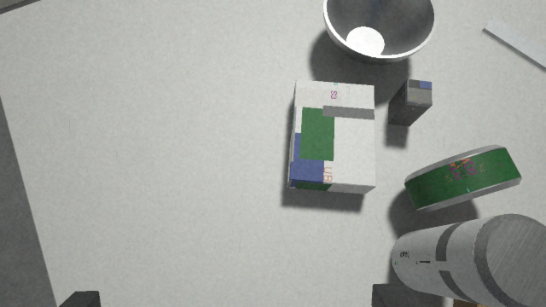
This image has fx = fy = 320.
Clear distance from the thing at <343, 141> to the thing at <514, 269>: 5.0 centimeters
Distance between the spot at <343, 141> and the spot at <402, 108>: 6.8 centimeters
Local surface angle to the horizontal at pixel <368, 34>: 0°
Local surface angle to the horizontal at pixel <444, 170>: 42°
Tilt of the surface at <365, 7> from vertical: 41°
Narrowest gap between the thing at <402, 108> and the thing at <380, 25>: 2.3 centimeters
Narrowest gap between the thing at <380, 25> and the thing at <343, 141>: 2.2 centimeters
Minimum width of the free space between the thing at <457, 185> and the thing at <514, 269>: 1.3 centimeters
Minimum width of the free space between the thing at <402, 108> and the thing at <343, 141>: 2.5 centimeters
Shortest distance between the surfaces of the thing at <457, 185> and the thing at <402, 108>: 5.4 centimeters
